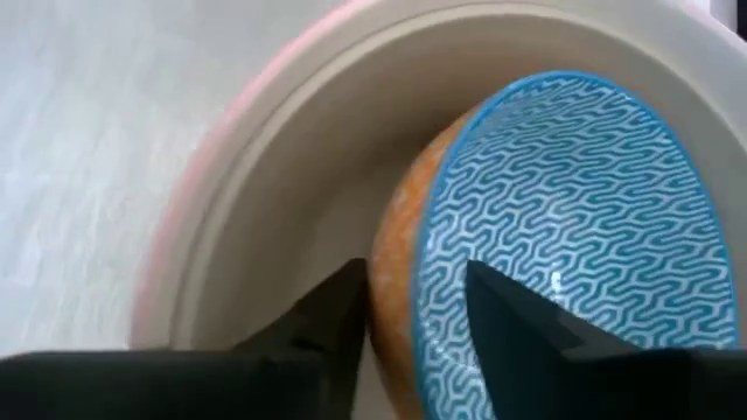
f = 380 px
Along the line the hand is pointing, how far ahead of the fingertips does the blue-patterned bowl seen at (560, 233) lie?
0.8 inches
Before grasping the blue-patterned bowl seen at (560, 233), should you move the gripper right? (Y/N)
Y
